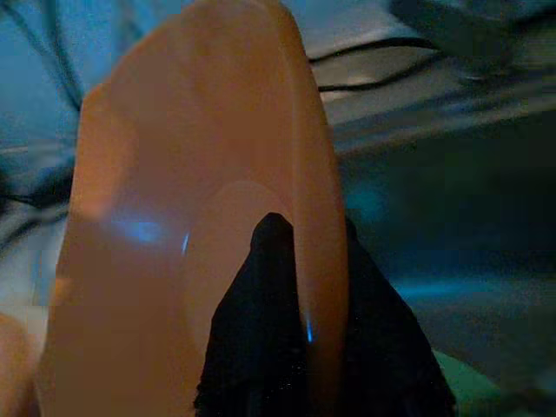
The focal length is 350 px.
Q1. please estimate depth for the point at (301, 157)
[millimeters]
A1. 67

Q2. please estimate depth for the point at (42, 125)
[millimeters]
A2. 438

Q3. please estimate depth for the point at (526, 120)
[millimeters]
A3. 215

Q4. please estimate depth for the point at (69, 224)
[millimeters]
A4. 205

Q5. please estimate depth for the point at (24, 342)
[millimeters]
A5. 238

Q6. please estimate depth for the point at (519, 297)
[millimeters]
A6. 287

